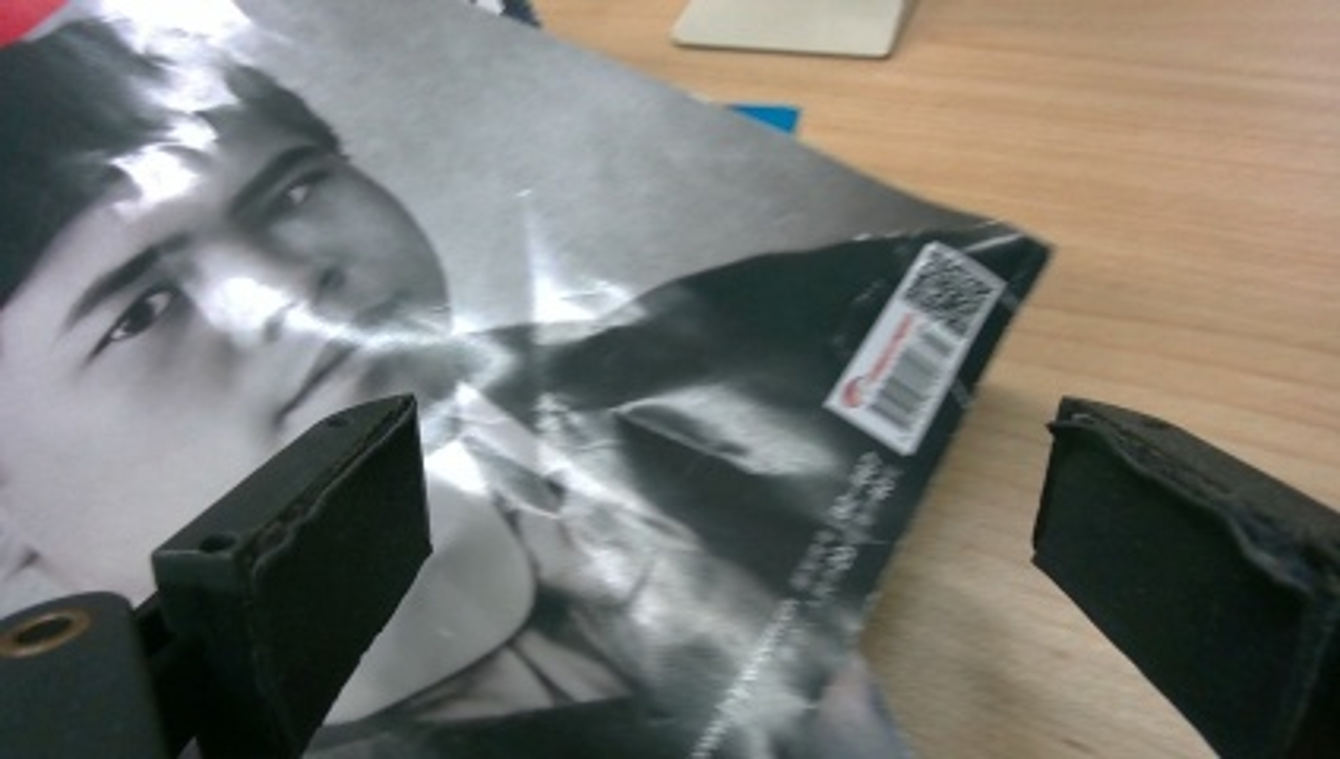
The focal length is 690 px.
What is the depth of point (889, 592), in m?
0.138
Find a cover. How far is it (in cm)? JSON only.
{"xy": [478, 238], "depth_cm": 13.6}
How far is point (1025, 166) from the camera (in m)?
0.184
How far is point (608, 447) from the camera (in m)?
0.114
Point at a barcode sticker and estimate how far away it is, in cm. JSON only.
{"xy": [924, 336], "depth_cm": 11.3}
